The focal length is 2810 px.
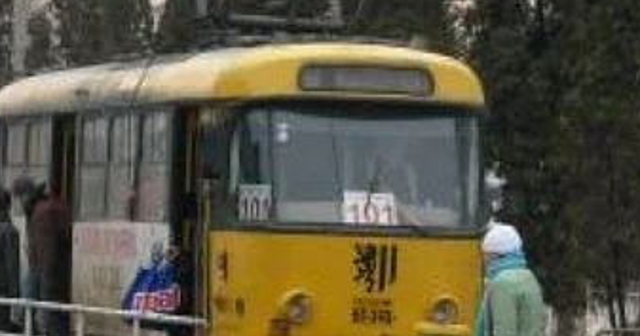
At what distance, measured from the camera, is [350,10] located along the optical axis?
33.7m

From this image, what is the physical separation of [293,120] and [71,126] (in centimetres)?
479

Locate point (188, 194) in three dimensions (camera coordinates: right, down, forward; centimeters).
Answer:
(-108, 22, 2325)

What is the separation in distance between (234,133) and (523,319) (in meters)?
6.32

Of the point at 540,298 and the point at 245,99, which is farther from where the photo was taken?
the point at 245,99

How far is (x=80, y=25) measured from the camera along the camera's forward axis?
154 ft

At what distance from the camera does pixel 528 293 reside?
16537 millimetres

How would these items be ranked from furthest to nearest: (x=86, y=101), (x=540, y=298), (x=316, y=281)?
(x=86, y=101) > (x=316, y=281) > (x=540, y=298)

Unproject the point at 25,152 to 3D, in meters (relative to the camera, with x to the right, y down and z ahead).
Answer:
(-2.97, -0.15, 28.41)

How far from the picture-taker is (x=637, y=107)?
83.4ft

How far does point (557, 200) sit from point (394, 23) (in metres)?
7.84

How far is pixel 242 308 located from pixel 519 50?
16.1ft

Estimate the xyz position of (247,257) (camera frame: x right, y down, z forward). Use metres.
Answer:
(-0.57, 0.70, 22.14)

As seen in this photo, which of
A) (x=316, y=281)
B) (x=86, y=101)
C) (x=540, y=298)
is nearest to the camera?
(x=540, y=298)

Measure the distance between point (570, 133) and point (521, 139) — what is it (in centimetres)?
60

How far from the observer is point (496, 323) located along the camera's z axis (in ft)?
54.4

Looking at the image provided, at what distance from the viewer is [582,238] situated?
84.0ft

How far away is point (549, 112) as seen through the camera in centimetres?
2568

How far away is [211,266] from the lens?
2253 centimetres

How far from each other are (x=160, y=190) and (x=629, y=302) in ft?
21.0

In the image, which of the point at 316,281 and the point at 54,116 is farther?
the point at 54,116

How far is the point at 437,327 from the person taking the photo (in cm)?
1917

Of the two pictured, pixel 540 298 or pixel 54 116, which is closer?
pixel 540 298
